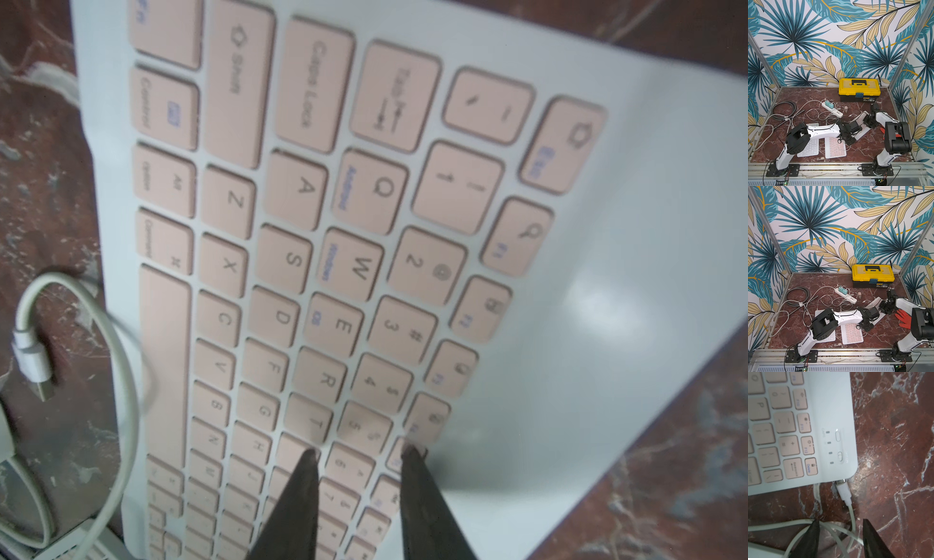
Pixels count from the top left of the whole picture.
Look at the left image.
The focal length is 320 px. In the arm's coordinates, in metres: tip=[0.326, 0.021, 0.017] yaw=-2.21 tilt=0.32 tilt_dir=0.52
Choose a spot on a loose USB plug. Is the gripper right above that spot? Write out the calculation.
Loose USB plug: at (33, 363)
Going straight down, the gripper lands at: (362, 455)
Gap right in the picture: about -0.142 m
Gap up in the picture: about 0.004 m
Picture right, in the arm's axes = (cos(yaw), sin(yaw)) = (cos(-2.21), sin(-2.21)) = (-0.597, -0.803)
Picture up, in the arm's axes = (-sin(yaw), cos(yaw)) = (0.803, -0.597)
Move = gap right * picture right + gap up * picture up = -0.142 * (-0.597, -0.803) + 0.004 * (0.803, -0.597) = (0.088, 0.112) m
Target = tip + move = (0.326, 0.021) + (0.088, 0.112) = (0.414, 0.133) m
Distance to move = sqrt(0.088^2 + 0.112^2) = 0.142 m
Lined up (within 0.02 m)? 0.142 >= 0.02, so no
